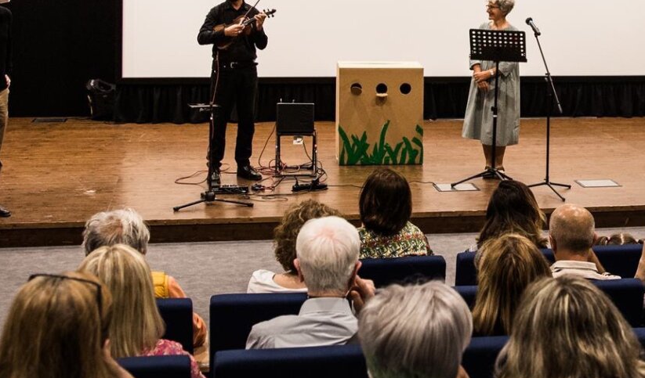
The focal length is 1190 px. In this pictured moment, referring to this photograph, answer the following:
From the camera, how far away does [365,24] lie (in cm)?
1182

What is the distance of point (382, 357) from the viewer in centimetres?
237

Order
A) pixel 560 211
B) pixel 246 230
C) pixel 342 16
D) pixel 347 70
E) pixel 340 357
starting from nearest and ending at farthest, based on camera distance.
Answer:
pixel 340 357, pixel 560 211, pixel 246 230, pixel 347 70, pixel 342 16

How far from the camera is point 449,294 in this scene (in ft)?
7.99

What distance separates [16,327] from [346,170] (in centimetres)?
668

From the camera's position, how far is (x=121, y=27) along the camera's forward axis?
11.6 meters

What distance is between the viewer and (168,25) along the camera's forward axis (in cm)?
1156

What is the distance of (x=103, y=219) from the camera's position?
13.3 feet

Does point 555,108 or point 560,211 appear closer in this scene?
point 560,211

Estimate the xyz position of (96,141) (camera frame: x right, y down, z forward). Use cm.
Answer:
(-199, -43, 1057)

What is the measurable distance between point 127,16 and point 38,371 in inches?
371

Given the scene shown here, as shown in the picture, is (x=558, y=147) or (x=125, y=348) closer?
(x=125, y=348)

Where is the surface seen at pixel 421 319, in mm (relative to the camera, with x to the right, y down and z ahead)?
(194, 256, 2338)

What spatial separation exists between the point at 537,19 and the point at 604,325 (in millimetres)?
9862

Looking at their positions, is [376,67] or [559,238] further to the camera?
[376,67]

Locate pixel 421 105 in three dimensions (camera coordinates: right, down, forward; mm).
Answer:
(759, -645, 9078)

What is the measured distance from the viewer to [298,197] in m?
8.08

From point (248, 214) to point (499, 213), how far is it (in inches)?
131

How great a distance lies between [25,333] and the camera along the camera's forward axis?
2408 mm

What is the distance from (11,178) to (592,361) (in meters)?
6.92

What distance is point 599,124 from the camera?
468 inches

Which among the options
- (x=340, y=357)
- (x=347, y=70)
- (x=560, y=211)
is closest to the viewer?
(x=340, y=357)

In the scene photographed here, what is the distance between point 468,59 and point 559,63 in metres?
1.13
